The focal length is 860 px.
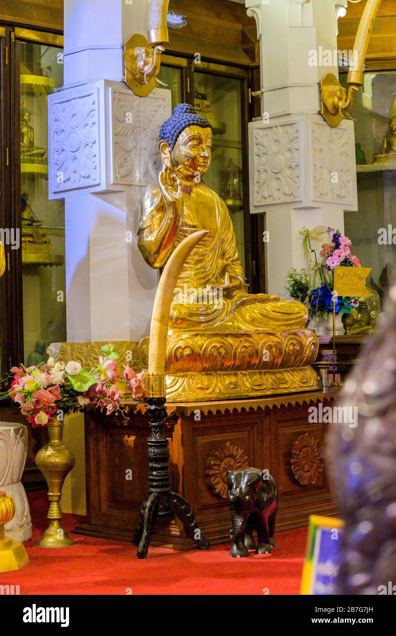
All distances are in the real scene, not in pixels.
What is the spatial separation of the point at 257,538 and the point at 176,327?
1.04m

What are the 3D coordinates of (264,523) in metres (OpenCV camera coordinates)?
(0.26, 0.81, 3.38)

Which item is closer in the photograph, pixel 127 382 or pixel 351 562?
pixel 351 562

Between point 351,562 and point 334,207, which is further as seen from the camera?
point 334,207

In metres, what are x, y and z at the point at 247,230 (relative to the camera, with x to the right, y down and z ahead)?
(0.37, -0.65, 6.47)

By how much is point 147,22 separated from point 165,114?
1.61 ft

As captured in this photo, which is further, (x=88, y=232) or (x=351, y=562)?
(x=88, y=232)

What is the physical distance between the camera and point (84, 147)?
4457mm

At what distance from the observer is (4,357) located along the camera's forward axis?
17.1 ft

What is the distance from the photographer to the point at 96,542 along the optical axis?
3.71 metres

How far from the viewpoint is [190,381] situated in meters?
3.91

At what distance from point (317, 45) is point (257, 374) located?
7.95 feet

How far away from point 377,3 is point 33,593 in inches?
161

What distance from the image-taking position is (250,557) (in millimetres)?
3371

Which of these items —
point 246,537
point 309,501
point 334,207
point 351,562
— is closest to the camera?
point 351,562

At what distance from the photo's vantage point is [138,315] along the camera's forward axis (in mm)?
4465

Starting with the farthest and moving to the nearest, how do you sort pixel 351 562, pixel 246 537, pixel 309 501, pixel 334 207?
pixel 334 207 → pixel 309 501 → pixel 246 537 → pixel 351 562

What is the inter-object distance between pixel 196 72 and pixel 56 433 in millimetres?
3451

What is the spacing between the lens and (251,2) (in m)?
5.64

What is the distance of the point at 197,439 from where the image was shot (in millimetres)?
3699

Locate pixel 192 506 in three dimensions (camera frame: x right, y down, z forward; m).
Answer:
(-0.02, 0.80, 3.66)

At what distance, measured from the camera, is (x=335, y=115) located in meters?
5.50

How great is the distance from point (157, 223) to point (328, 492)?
1.58 m
